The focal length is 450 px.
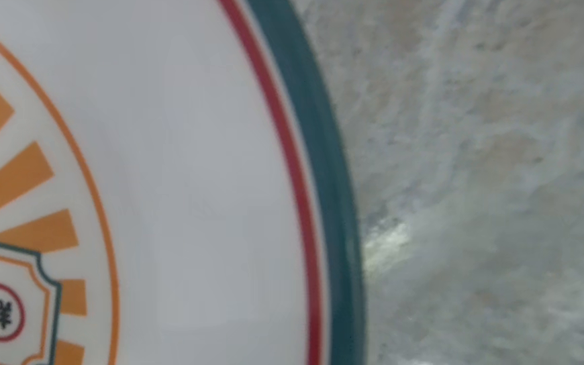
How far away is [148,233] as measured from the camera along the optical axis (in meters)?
0.08

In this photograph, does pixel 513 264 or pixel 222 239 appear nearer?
pixel 222 239

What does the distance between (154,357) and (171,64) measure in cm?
5.1

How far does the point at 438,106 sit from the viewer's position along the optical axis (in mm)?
105

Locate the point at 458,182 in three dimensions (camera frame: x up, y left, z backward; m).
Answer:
(-0.001, -0.030, -0.107)

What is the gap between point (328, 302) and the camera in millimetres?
74

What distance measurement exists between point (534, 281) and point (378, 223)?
0.03 metres

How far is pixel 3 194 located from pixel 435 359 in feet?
0.32

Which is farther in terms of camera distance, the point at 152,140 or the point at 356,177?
the point at 356,177

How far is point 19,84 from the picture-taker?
0.08 metres

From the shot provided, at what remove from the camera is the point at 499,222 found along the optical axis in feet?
0.35

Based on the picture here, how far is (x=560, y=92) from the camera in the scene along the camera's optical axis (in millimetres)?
107

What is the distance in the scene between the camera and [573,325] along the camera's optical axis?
112 mm

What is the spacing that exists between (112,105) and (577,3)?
3.29 inches

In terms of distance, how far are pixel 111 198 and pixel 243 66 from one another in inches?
1.30

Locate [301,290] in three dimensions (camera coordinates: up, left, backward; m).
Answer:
(-0.016, -0.001, -0.074)

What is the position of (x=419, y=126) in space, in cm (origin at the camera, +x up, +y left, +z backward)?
(1.0, -2.3, -10.5)

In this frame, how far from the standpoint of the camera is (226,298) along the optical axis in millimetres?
78

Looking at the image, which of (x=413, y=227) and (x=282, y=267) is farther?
(x=413, y=227)

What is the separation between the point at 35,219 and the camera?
79mm

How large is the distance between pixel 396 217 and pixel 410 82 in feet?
0.08
